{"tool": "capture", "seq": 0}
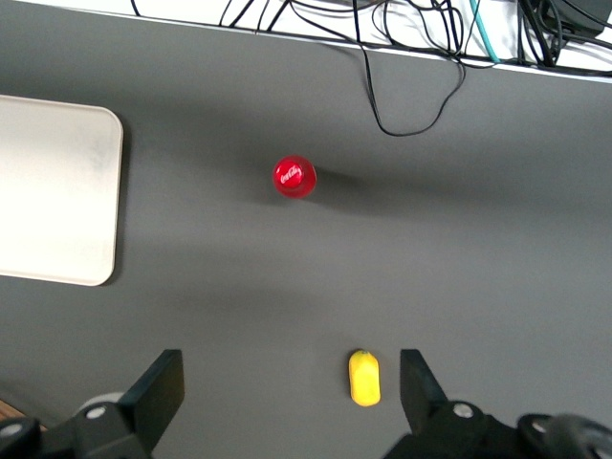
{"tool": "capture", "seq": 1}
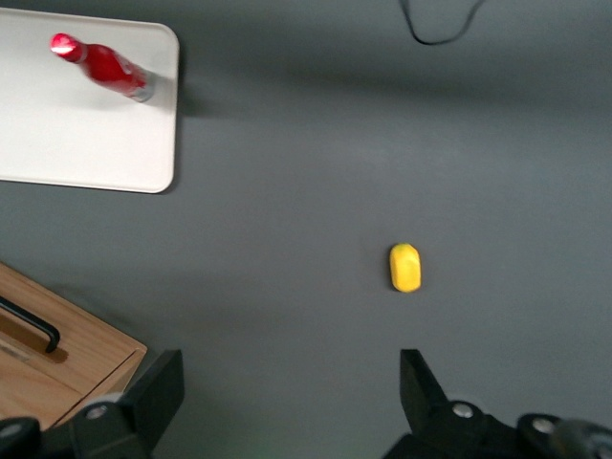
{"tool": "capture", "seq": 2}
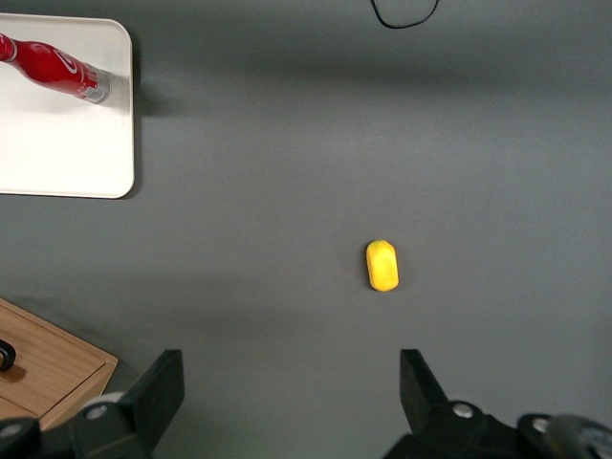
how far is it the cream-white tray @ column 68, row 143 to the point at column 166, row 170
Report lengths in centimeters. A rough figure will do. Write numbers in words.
Sixteen centimetres.

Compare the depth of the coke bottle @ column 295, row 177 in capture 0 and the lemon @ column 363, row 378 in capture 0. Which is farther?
The lemon.

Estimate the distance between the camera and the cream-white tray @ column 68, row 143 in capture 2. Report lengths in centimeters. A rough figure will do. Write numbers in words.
Fifty-eight centimetres.

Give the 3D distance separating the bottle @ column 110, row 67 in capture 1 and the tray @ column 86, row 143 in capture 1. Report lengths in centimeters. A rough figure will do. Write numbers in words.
Eighteen centimetres.

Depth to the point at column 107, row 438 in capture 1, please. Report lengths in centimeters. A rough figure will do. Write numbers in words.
Eight centimetres.

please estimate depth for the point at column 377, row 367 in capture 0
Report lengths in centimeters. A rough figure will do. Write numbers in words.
Fifty-three centimetres.

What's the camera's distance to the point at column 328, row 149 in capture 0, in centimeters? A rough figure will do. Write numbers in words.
Fifty-four centimetres.

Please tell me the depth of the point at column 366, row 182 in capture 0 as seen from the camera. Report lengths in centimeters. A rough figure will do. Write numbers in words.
Fifty-four centimetres.

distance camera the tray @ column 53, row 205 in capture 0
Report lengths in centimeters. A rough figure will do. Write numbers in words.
Fifty-five centimetres.

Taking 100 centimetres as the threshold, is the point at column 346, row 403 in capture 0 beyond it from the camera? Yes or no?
No.

